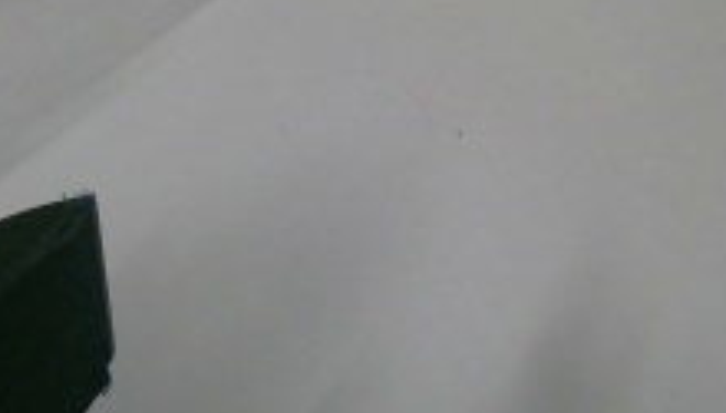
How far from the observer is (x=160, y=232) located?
16.2cm

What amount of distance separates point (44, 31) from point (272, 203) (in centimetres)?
8.8

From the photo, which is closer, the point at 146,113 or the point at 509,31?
the point at 146,113

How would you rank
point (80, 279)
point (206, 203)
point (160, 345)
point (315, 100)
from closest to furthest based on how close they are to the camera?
point (80, 279) → point (160, 345) → point (206, 203) → point (315, 100)

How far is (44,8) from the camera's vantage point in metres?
0.205

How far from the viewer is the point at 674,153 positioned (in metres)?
0.186

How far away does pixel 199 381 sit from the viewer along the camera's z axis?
142 millimetres

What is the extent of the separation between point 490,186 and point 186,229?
0.073m

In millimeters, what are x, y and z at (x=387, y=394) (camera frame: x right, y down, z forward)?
(5, 37, 143)

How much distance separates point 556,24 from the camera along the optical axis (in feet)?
0.705

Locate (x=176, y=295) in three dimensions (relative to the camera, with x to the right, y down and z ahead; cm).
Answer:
(-3.9, 1.9, 15.3)

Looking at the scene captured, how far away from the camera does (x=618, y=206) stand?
17.4 centimetres

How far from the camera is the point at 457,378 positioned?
145 millimetres

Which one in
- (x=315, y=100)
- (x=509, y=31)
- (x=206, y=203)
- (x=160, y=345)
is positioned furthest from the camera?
(x=509, y=31)

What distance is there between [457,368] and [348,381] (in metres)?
0.022

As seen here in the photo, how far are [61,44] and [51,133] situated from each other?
1.31 inches

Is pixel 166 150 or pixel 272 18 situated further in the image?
pixel 272 18

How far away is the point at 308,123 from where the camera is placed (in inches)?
7.26

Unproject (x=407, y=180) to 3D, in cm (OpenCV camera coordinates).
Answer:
(1.1, -0.7, 17.6)

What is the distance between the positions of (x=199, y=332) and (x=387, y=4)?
0.117 meters

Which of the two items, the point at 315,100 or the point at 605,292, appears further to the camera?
the point at 315,100

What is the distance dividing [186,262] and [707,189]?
130 millimetres

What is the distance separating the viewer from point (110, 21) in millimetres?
203
